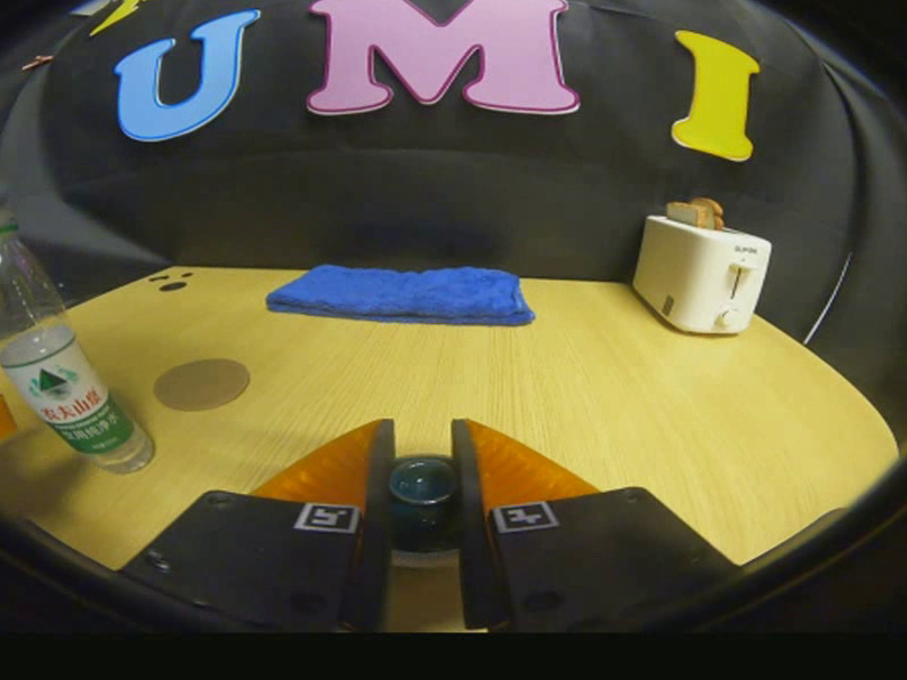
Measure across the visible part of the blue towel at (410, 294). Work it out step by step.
True size ≈ 32.7 cm
Edges: (274, 291), (522, 297)
Size in the image = √((522 - 274)² + (297 - 291)²) = 248 px
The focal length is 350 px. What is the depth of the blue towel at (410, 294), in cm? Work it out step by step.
Distance = focal length · true size / size in the image = 350 · 32.7 / 248 = 46.1 cm
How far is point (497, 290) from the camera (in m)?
0.453
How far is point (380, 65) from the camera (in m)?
0.328
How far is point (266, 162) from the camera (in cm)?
45.0
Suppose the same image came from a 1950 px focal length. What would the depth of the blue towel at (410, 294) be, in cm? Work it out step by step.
Distance = focal length · true size / size in the image = 1950 · 32.7 / 248 = 257.1 cm
